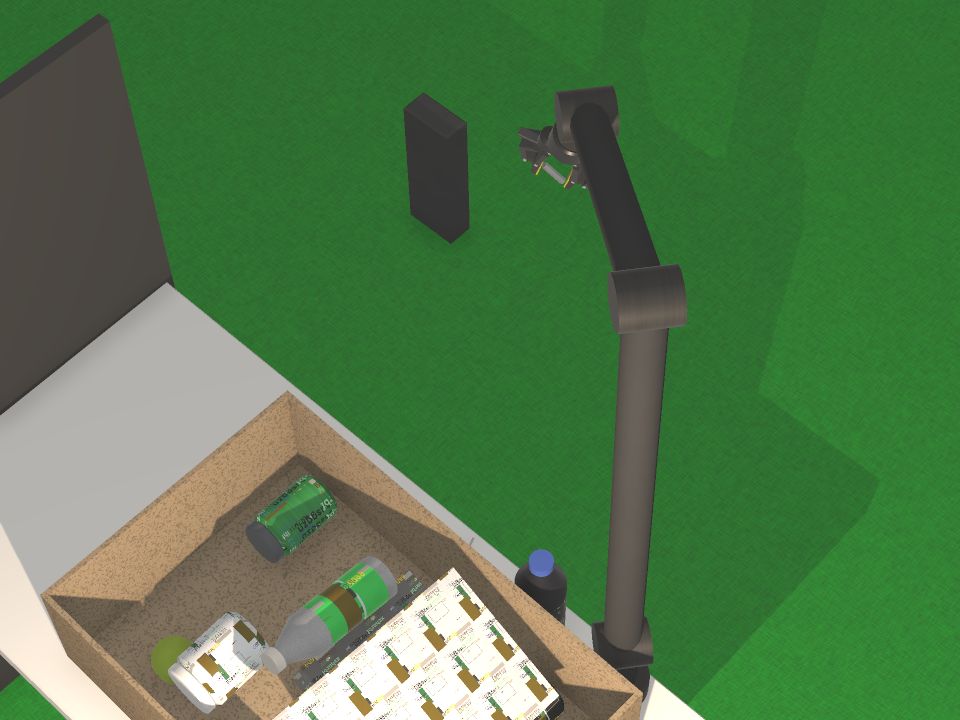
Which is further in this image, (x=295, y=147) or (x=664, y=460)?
(x=295, y=147)

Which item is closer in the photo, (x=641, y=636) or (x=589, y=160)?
(x=589, y=160)

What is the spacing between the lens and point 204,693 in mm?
2282

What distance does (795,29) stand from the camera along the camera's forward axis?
3843mm

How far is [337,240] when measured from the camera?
3560mm

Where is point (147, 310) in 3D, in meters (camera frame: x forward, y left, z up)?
(2.710, 0.471, 0.070)

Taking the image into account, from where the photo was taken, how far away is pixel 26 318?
2.53m

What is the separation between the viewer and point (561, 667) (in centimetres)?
231.6

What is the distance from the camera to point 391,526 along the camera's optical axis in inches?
96.33

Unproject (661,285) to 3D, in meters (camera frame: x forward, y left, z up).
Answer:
(1.751, -0.166, 0.068)

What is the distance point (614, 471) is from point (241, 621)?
0.57m

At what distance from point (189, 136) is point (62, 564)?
1406mm

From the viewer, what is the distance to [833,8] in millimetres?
3874

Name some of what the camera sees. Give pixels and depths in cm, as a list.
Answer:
- jar [291,518]: 244.4 cm

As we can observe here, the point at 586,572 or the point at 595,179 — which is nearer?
the point at 595,179

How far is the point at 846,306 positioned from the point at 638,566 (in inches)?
58.12

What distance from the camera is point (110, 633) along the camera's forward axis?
2426mm

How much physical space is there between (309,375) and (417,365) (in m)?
0.19
